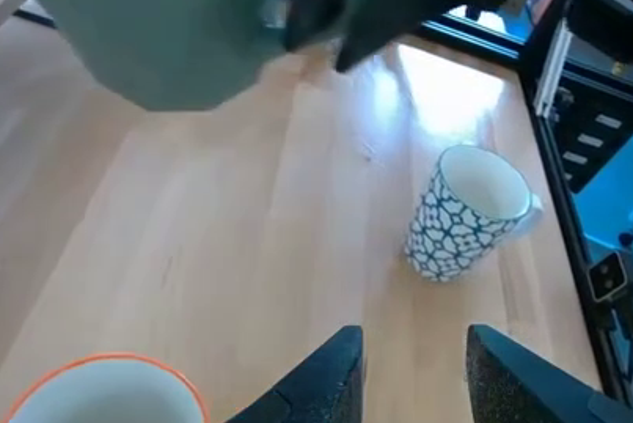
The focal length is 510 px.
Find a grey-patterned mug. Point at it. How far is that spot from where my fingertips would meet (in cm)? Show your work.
Where the fingertips would meet: at (412, 344), depth ≈ 11.0 cm
Grey-patterned mug: at (457, 208), depth ≈ 40.2 cm
Ahead = object depth - fingertip depth = 40.2 - 11.0 = 29.2 cm
Right of the fingertips ≈ 6.3 cm
Down from the fingertips ≈ -5.6 cm
Total distance = √(ahead² + right² + down²) = √(29.2² + 6.3² + (-5.6)²) = 30.4 cm
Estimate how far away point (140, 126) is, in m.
0.48
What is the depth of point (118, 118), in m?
0.47
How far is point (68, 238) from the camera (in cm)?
38.4
